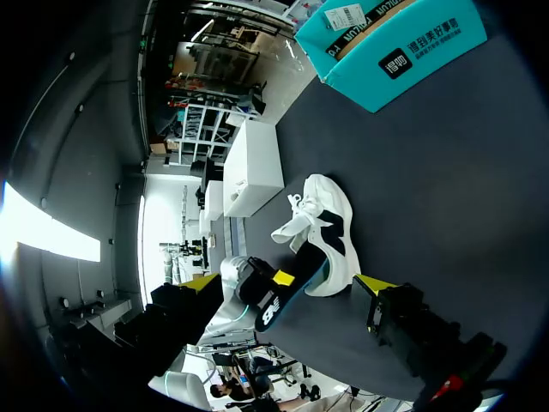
How far away does the spot at pixel (371,195) sit from the point where this was shot?
34.3 centimetres
What depth would a depth sensor at the camera report for the spot at pixel (273,217)?
71.4 centimetres
I'd like the distance from the camera to the spot at pixel (313,92).
50.7 centimetres
farther from camera: the spot at pixel (313,287) or the spot at pixel (205,105)?
The spot at pixel (205,105)
Quick check: how far is the spot at pixel (205,105) from the spot at pixel (313,92)?
310.9 centimetres
